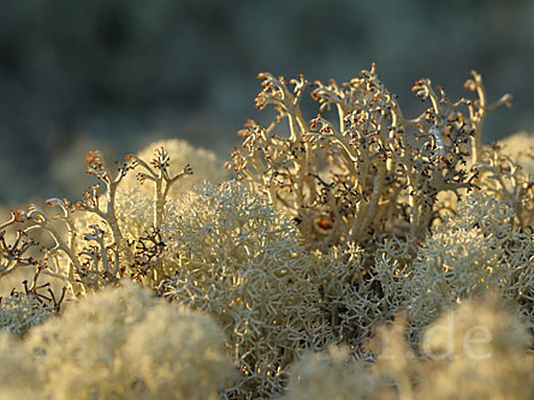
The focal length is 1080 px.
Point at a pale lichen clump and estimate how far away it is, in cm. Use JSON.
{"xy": [247, 286], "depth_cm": 22.1}
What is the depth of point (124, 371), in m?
0.185
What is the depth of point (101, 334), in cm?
18.7
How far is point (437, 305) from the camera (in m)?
0.219
